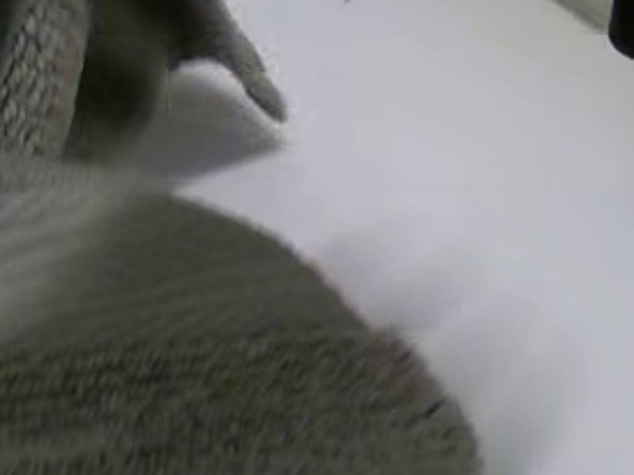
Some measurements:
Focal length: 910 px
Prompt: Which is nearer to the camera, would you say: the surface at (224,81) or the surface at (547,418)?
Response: the surface at (547,418)

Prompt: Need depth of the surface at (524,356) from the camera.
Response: 297 millimeters

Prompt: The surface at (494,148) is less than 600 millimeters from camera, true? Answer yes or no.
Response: yes

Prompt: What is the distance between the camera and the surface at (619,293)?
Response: 355 millimeters

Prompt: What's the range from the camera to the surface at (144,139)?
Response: 318 millimeters

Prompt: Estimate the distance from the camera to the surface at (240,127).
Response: 342 millimeters

